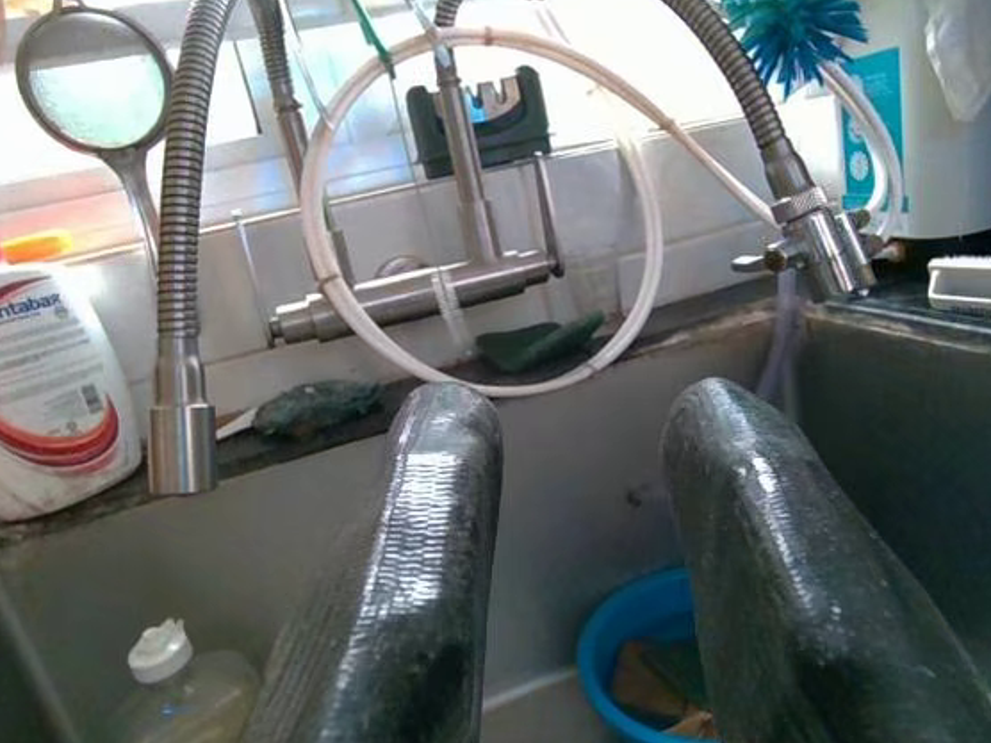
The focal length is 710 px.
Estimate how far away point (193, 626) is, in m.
0.40
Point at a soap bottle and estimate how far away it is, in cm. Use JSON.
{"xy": [180, 726], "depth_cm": 35.5}
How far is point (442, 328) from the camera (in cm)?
44.3
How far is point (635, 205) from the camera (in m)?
0.50
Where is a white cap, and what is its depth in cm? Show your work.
Pixel: (161, 654)
Edge pixels: (148, 629), (170, 673)
Apparent span = sqrt((170 - 148)^2 + (673 - 629)^2) = 49 px
Actual span ≈ 2.5 cm
Depth = focal length * actual span / apparent span = 710 * 2.5 / 49 = 36.2 cm
